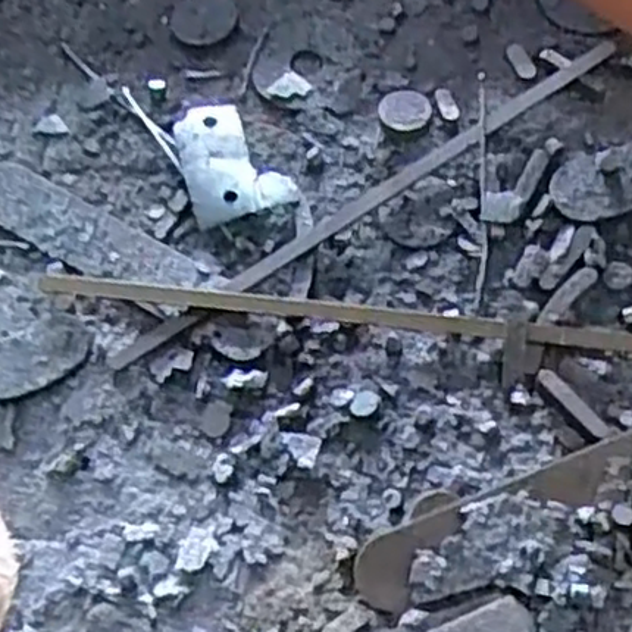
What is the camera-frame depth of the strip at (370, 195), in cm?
59.9
